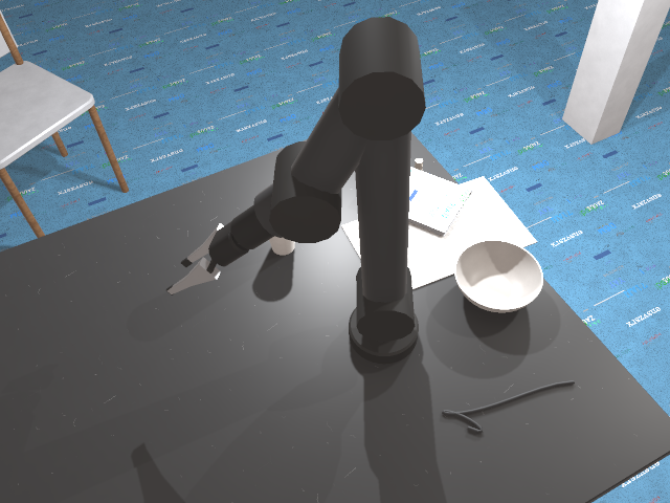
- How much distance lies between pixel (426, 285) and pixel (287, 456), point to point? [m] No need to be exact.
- Roughly 0.4 m in a straight line.
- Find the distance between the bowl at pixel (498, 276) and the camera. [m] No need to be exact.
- 1.3 m, roughly.
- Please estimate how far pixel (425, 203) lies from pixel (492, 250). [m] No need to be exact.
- That's roughly 0.2 m.
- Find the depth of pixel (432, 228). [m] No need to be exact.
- 1.3 m.
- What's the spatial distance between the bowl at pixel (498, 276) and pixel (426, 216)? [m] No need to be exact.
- It comes to 0.2 m.
